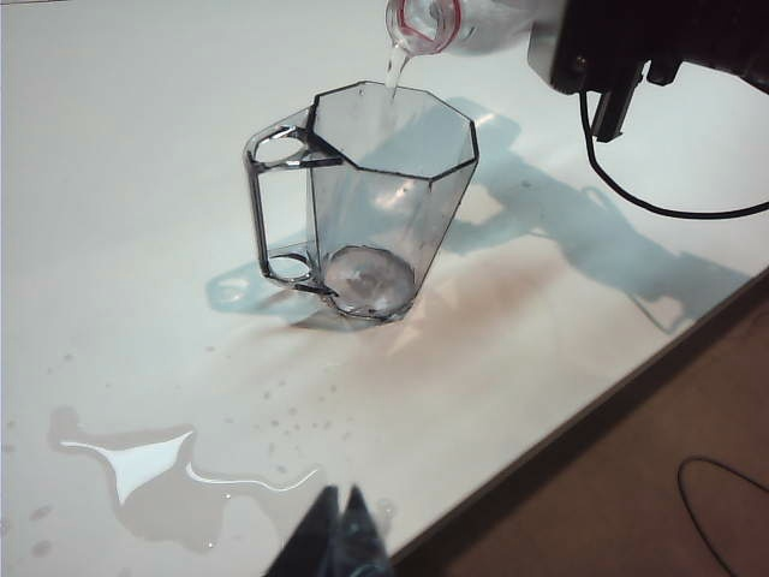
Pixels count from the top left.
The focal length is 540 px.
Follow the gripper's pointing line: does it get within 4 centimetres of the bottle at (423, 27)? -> No.
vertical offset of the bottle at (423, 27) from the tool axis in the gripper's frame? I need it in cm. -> The TCP, moving up or down in the tool frame to center on the bottle at (423, 27), needs to go 6.2 centimetres up.
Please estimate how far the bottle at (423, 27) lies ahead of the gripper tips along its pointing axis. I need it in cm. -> To be level with the bottle at (423, 27), the gripper must still advance 22.9 centimetres.
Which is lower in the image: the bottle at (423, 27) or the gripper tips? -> In the image, the gripper tips appear lower than the bottle at (423, 27).
